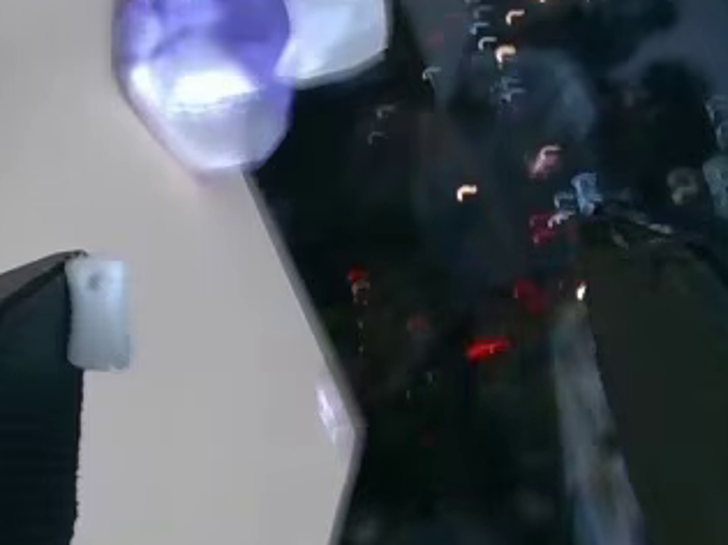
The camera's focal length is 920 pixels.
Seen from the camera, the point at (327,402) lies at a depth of 66.0 centimeters.
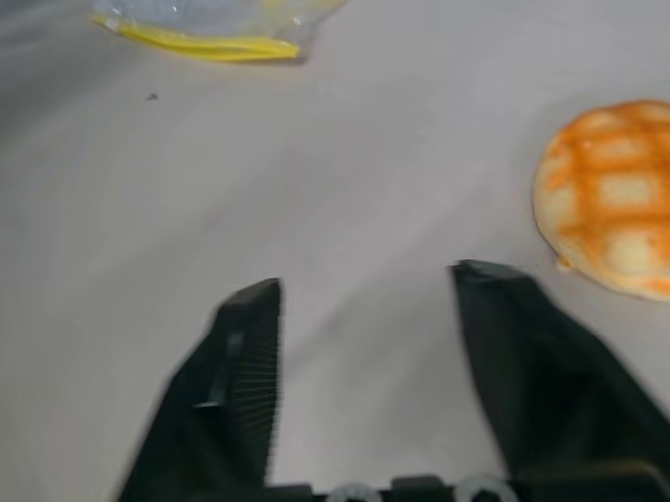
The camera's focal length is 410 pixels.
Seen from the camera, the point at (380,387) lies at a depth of 13.6 centimeters.
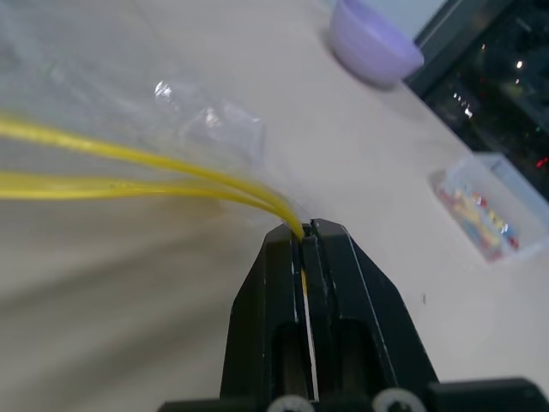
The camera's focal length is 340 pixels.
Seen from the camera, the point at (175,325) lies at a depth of 12.1 centimeters.
